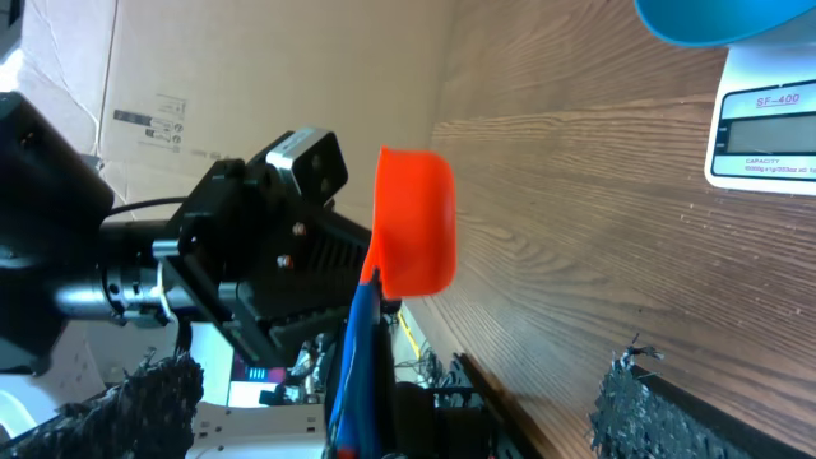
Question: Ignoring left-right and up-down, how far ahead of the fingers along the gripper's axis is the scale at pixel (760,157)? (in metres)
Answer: approximately 0.179 meters

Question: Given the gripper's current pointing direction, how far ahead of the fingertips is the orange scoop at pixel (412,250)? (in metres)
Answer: approximately 0.061 meters

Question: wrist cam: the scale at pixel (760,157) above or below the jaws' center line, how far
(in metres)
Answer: up by 0.005 meters

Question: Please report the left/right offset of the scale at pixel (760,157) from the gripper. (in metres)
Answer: right by 0.219 meters

